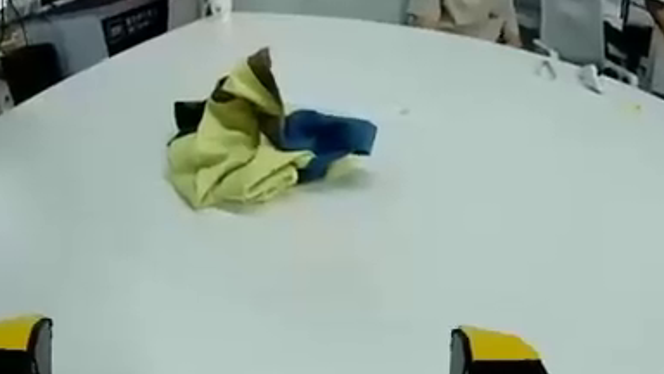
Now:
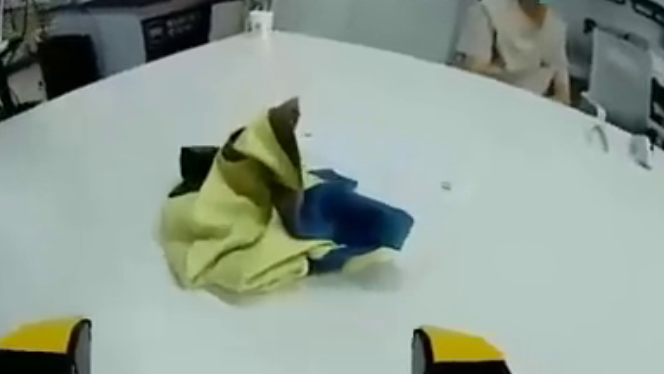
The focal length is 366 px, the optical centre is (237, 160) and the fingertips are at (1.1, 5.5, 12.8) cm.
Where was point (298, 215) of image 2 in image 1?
[282, 134]
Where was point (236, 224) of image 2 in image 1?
[231, 151]
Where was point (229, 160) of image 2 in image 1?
[219, 101]
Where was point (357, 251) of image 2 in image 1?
[333, 156]
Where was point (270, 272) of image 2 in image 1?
[267, 181]
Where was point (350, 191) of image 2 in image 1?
[321, 115]
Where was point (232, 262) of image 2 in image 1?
[234, 179]
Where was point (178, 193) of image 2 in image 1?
[178, 138]
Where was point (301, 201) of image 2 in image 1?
[283, 124]
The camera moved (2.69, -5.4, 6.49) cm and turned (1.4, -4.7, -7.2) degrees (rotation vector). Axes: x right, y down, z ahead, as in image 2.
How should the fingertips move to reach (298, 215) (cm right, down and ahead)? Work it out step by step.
Same point in image 1: (282, 134)
Lens distortion: small
Corrected for the turn = (282, 134) rotated by (-1.4, 4.7, 7.2) degrees = (315, 150)
Disparity in y = 150 - 215 = -65 px
Pixels from centre = 150 - 160 = -10 px
Depth = (focal length * move down - pixels from centre * move ahead) / disparity = (366 * (-5.4) - (-10) * 6.49) / (-65) = (-1976.4 - (-64.9)) / (-65) = -1911.5 / (-65) = 29.4 cm
Right of the camera = (x - centre x) * depth / focal length = (298 - 237) * 29.4 / 366 = 4.9 cm
Down from the camera = (y - centre y) * depth / focal length = (215 - 160) * 29.4 / 366 = 4.4 cm
Offset = (right, down, depth) - fingertips = (4.9, 4.4, 29.4) - (1.1, 5.5, 12.8) = (3.8, -1.1, 16.6) cm
If I closed now, would that point be between the fingertips? no
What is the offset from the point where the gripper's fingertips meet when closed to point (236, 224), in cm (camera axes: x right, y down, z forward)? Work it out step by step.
Same point in image 1: (231, 151)
Lens distortion: small
Corrected for the turn = (231, 151) rotated by (-1.4, 4.7, 7.2) degrees = (262, 161)
Disparity in y = 161 - 224 = -63 px
Pixels from centre = 161 - 160 = 1 px
Depth = (focal length * move down - pixels from centre * move ahead) / disparity = (366 * (-5.4) - 1 * 6.49) / (-63) = (-1976.4 - 6.49) / (-63) = -1982.89 / (-63) = 31.5 cm
Right of the camera = (x - centre x) * depth / focal length = (236 - 237) * 31.5 / 366 = -0.1 cm
Down from the camera = (y - centre y) * depth / focal length = (224 - 160) * 31.5 / 366 = 5.5 cm
Offset = (right, down, depth) - fingertips = (-0.1, 5.5, 31.5) - (1.1, 5.5, 12.8) = (-1.2, 0.0, 18.7) cm
If I closed now, would that point be between the fingertips? no
